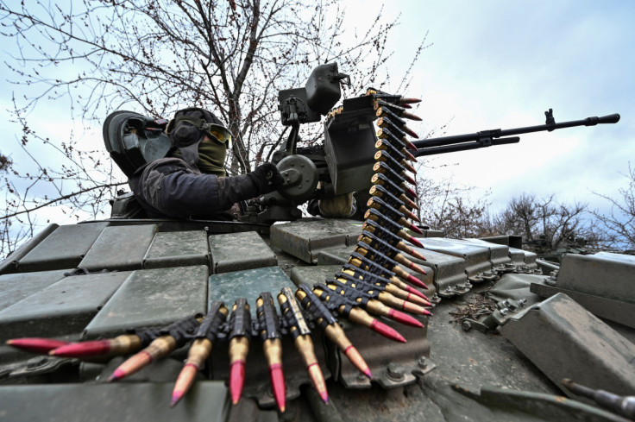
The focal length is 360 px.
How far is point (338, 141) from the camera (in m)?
1.004
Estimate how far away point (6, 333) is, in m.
0.416
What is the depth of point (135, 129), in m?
1.081
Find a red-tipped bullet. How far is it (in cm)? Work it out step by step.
Pixel: (100, 347)
Edge pixels: (49, 354), (141, 342)
Apparent size = √((141 − 49)² + (354 − 342)²) = 93 px
Actual size ≈ 9.0 cm
Distance from the camera = focal length × actual size ÷ apparent size = 360 × 9.0 ÷ 93 = 34.8 cm
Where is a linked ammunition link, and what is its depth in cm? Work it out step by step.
Pixel: (293, 315)
Edge pixels: (283, 287), (301, 335)
Apparent size = √((301 − 283)² + (335 − 287)²) = 51 px
Actual size ≈ 6.1 cm
Distance from the camera = focal length × actual size ÷ apparent size = 360 × 6.1 ÷ 51 = 43.1 cm
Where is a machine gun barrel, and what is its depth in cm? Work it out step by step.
Pixel: (500, 133)
Edge pixels: (414, 154), (618, 116)
Apparent size = √((618 − 414)² + (154 − 116)²) = 208 px
Actual size ≈ 78.9 cm
Distance from the camera = focal length × actual size ÷ apparent size = 360 × 78.9 ÷ 208 = 136.6 cm
